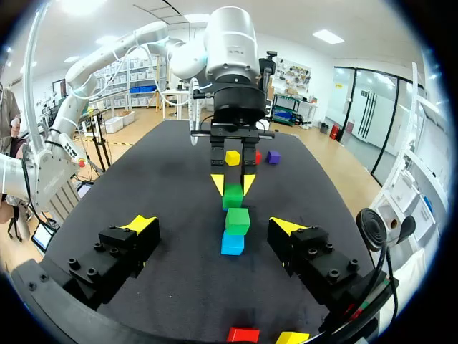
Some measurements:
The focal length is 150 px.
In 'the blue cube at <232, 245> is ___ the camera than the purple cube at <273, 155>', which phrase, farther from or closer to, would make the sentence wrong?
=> farther from
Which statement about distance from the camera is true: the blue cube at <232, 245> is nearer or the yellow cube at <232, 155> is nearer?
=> the blue cube is nearer
